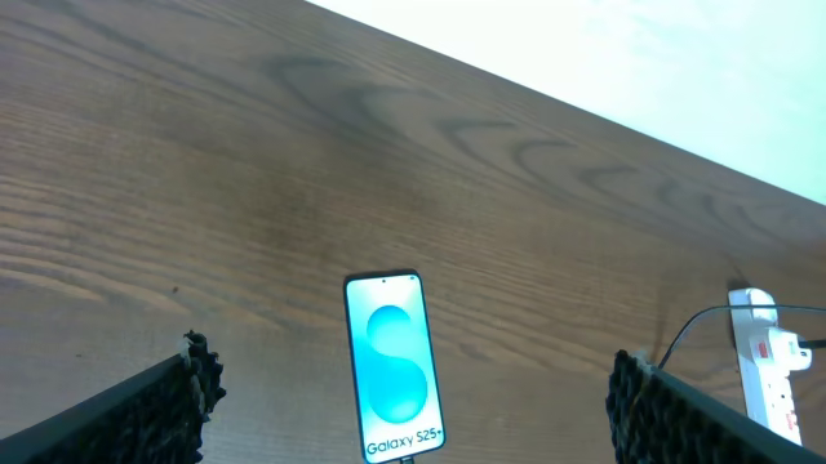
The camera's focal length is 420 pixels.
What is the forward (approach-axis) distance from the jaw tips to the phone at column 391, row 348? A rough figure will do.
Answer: 22 cm
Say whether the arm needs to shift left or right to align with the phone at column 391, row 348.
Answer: left
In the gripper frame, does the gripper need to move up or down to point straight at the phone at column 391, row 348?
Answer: down
